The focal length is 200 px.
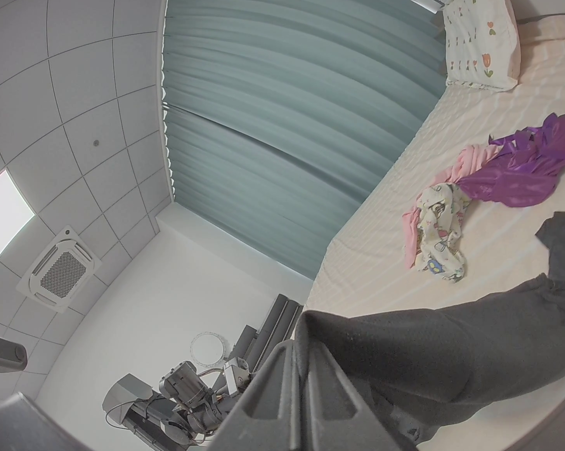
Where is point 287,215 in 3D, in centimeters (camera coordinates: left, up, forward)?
(-6.3, 12.5, 245.7)

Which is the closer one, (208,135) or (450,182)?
(450,182)

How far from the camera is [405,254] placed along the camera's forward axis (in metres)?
0.534

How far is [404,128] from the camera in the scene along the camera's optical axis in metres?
1.305

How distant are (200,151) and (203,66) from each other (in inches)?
39.99

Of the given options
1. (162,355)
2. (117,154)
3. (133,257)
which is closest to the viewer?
(117,154)

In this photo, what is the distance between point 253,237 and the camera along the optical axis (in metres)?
3.077

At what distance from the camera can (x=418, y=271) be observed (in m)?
0.479

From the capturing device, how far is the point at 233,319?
280.4cm

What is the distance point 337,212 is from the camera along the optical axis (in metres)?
2.109

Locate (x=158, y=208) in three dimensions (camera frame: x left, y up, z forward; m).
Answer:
(2.077, 0.301, 3.087)

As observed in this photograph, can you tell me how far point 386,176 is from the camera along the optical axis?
125.2cm

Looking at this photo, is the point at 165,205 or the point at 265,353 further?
the point at 165,205

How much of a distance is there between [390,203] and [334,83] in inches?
41.47

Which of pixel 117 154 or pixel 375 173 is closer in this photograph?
pixel 375 173

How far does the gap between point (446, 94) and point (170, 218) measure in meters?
3.704

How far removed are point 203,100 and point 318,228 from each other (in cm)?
192.5

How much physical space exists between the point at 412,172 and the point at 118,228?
130.82 inches

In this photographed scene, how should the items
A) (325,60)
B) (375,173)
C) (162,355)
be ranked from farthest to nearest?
(162,355) → (375,173) → (325,60)

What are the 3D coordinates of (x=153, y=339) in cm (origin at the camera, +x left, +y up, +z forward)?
(187.9, -160.3, 235.3)

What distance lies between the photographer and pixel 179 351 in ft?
7.737

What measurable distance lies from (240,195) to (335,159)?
1.324 m

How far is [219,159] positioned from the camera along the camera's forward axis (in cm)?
230.4
